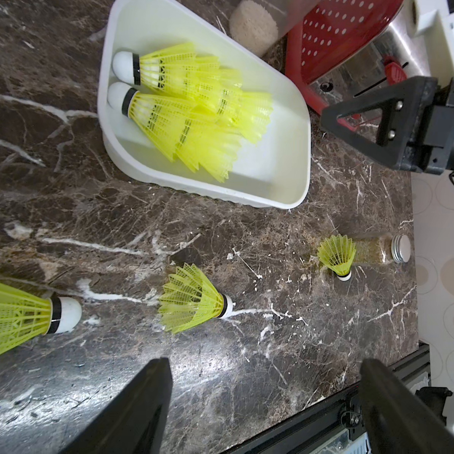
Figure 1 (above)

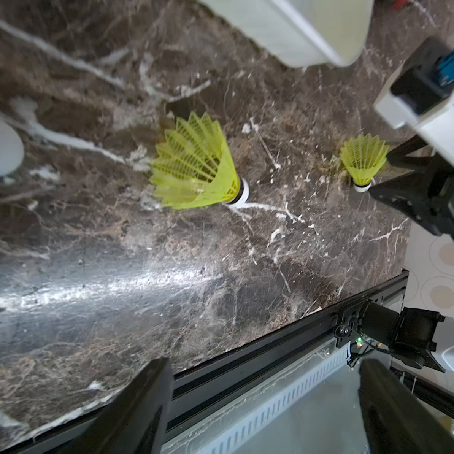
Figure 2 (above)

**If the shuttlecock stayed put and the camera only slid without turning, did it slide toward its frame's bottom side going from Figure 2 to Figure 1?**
No

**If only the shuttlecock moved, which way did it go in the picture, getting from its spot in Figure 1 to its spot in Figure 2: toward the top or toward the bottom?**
Toward the top

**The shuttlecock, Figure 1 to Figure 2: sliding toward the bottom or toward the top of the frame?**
Toward the top

